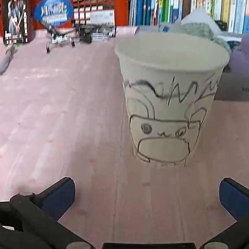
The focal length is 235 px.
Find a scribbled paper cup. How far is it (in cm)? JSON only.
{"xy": [171, 101], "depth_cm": 13.8}
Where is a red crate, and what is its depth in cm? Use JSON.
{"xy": [75, 0], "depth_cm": 48.9}
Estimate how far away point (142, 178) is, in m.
0.172
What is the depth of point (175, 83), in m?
0.129
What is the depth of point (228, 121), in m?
0.234
